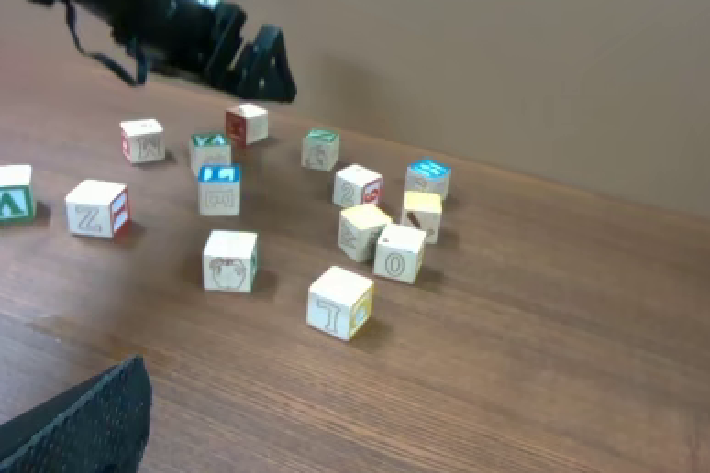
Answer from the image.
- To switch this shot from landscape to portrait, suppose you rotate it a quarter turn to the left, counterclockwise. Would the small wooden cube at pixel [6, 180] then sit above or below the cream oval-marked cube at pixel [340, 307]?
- below
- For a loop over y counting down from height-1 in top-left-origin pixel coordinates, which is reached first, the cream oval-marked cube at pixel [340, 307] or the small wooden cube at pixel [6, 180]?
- the cream oval-marked cube
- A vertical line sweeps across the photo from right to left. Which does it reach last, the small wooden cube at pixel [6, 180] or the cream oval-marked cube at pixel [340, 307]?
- the small wooden cube
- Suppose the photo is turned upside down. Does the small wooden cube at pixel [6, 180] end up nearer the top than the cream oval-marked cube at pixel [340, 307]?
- no
